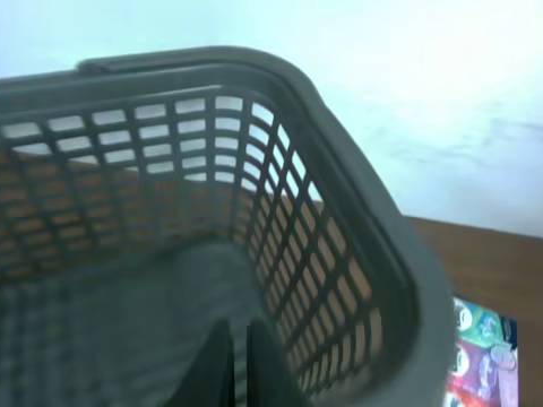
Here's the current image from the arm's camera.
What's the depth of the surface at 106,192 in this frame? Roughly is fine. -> about 38 centimeters
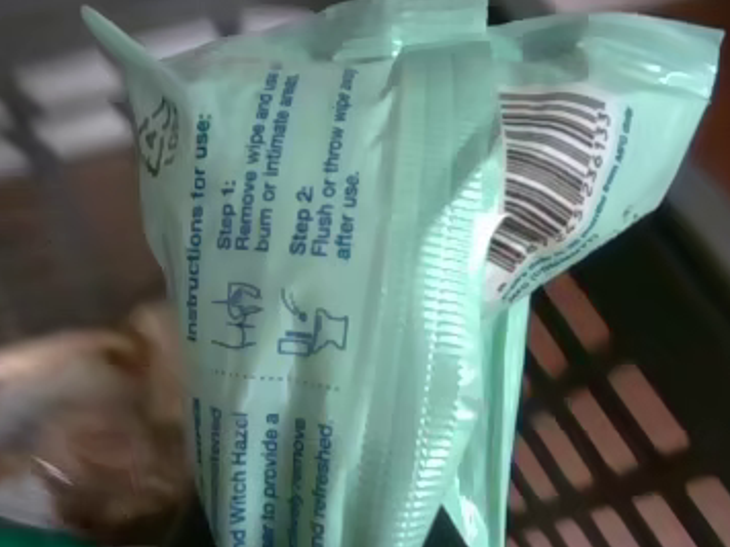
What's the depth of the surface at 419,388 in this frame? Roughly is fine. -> about 7 centimeters
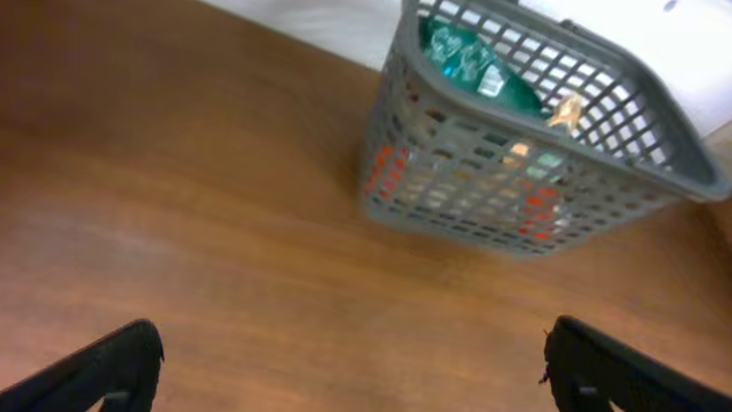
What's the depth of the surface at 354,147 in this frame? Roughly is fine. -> about 65 centimeters
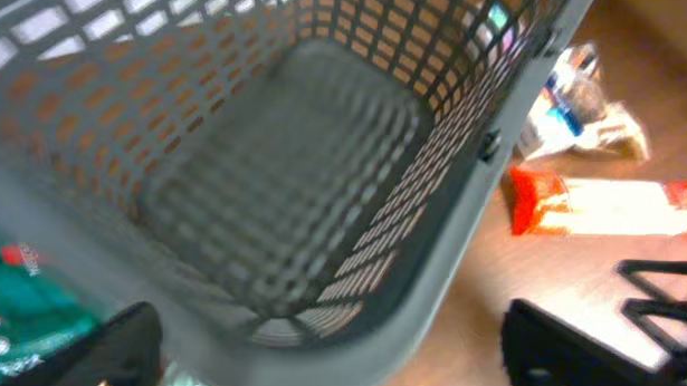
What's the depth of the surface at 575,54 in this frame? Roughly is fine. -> about 63 centimeters
